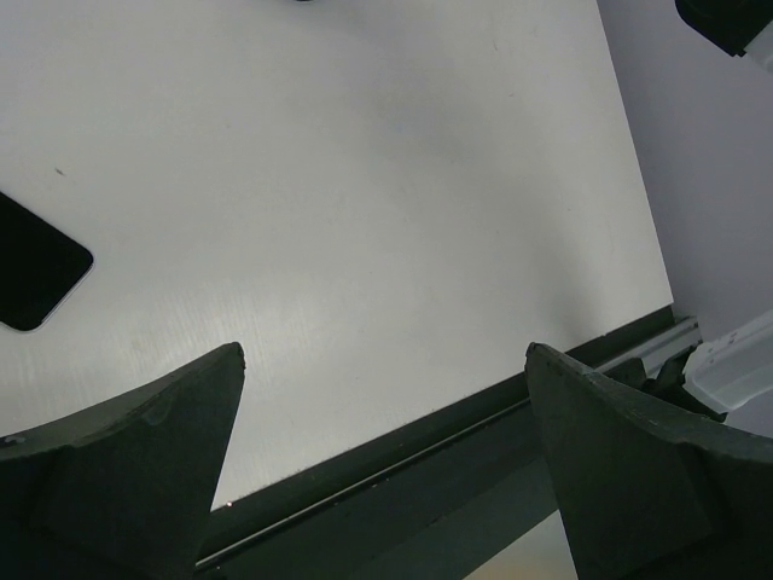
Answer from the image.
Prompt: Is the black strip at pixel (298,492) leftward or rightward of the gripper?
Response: Left.

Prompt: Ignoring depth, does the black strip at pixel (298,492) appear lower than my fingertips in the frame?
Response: Yes.

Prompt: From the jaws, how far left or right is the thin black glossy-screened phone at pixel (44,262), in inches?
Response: 9.3 in left.

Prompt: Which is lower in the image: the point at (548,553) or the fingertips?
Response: The point at (548,553).

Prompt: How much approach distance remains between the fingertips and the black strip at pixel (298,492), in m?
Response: 0.045 m.

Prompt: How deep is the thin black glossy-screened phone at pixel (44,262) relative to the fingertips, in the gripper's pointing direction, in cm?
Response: 14.1 cm.

